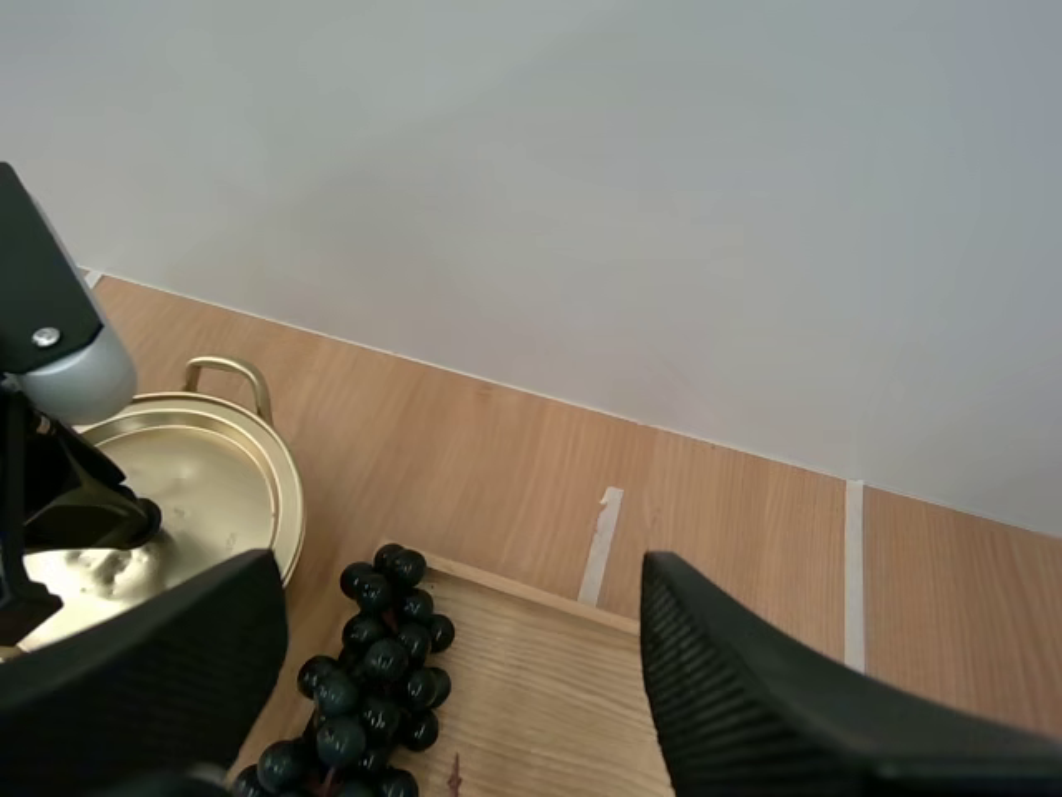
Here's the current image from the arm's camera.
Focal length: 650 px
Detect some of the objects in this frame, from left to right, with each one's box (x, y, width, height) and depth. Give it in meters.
1. gold metal pan: [20, 357, 285, 292], 0.352 m
2. dark grape bunch: [232, 543, 223, 254], 0.312 m
3. wooden tray: [393, 553, 281, 244], 0.355 m

